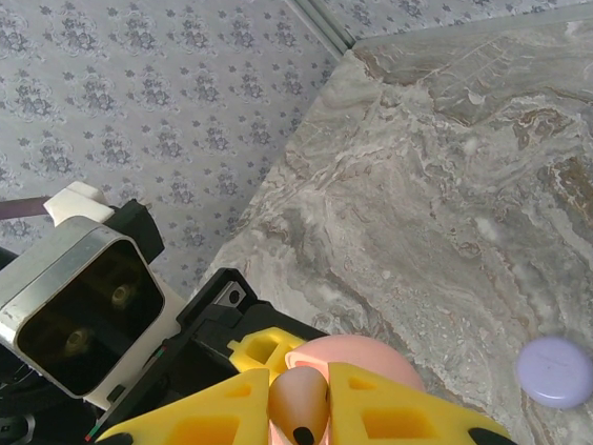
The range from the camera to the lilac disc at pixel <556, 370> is 28.3 cm.
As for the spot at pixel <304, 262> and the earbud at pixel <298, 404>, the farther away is the spot at pixel <304, 262>.
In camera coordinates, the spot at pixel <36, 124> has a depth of 59.6 cm.
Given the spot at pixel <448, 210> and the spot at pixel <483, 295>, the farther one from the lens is the spot at pixel <448, 210>.
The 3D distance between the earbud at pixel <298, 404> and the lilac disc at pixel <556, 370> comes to 28.2 cm.
